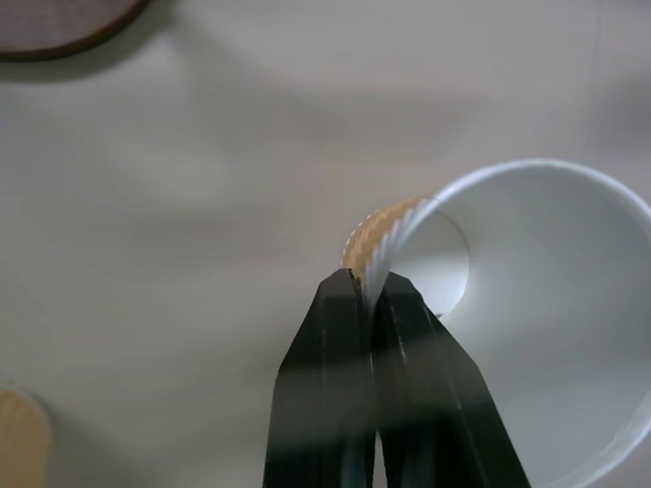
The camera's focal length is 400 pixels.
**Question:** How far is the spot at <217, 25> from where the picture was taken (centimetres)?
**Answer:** approx. 14.1 centimetres

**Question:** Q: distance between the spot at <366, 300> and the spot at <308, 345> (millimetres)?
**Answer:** approx. 16 millimetres

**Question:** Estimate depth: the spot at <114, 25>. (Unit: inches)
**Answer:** approx. 5.1 inches

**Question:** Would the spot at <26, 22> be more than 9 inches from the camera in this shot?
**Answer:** no

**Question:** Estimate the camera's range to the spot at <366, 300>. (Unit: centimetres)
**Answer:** approx. 7.7 centimetres

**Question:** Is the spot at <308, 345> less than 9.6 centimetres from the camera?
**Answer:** yes

